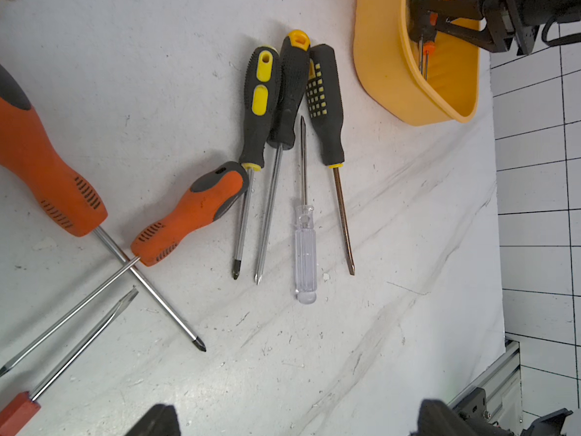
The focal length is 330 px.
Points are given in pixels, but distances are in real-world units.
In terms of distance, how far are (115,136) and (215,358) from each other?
5.72 inches

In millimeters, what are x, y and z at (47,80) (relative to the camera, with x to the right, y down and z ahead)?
(-122, -65, 166)

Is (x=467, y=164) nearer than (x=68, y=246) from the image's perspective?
No

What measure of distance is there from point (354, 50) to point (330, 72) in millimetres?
84

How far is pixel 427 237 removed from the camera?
1.430 ft

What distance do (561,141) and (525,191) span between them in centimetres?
9.5

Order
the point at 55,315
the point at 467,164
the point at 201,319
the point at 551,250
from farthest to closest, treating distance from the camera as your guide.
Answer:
the point at 551,250
the point at 467,164
the point at 201,319
the point at 55,315

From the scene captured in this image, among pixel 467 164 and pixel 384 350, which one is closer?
pixel 384 350

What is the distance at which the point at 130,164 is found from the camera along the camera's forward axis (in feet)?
0.625

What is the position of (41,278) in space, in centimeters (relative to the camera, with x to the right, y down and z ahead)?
(-12.3, 2.8, 16.0)

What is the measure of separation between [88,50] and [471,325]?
569mm

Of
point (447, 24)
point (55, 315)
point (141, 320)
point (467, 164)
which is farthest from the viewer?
point (467, 164)

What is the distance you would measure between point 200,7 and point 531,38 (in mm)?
293

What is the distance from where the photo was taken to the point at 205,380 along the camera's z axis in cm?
21.6

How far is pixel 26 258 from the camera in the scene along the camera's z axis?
157 millimetres

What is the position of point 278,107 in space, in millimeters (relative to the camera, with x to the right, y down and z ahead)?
(-9, -77, 250)

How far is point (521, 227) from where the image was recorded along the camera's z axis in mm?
636

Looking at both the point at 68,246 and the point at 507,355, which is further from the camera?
the point at 507,355

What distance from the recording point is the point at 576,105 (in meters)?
0.574

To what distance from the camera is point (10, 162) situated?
0.459 ft

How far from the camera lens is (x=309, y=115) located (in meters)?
0.286

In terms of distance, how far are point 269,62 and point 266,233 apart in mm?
113

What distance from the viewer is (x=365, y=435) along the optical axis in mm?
329
